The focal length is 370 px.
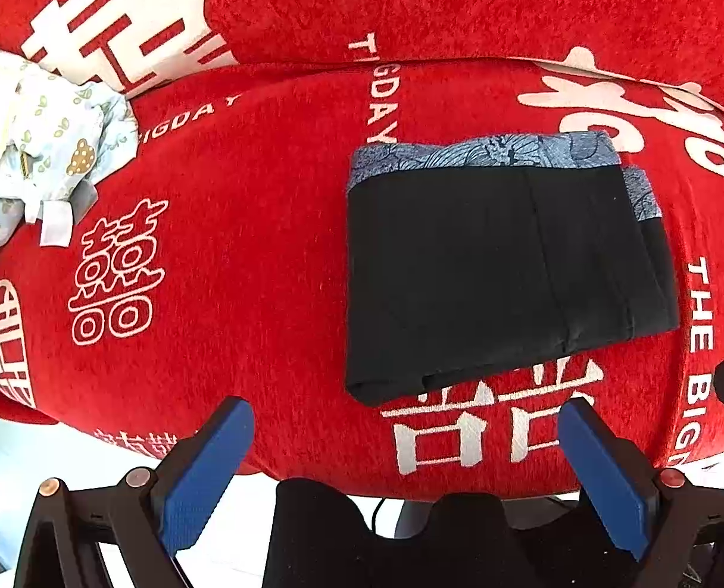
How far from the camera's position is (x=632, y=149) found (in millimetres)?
319

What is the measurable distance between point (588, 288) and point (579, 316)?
2.4 cm

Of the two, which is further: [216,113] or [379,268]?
[216,113]

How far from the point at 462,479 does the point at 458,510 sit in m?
0.033

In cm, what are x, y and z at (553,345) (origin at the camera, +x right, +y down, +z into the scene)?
(14.0, 3.9, 24.1)

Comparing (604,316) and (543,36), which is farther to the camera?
(543,36)

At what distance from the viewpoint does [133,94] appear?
41.3 cm

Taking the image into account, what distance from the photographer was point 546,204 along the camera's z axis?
262 mm

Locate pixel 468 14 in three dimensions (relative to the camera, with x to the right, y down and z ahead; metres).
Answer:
(0.103, -0.300, 0.293)

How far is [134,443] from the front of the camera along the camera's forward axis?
1.273 feet

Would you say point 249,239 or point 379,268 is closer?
point 379,268

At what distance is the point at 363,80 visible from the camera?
0.394 m

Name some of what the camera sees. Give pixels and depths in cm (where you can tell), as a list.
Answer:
- blue-grey leaf-patterned waistband (491, 153): 27.2 cm
- white tag (56, 224)

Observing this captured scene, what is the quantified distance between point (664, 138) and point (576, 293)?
12.16 inches

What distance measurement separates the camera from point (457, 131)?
36.1 cm

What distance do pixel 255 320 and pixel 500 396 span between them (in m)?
0.247

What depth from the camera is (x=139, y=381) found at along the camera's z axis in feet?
1.200

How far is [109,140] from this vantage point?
404 mm
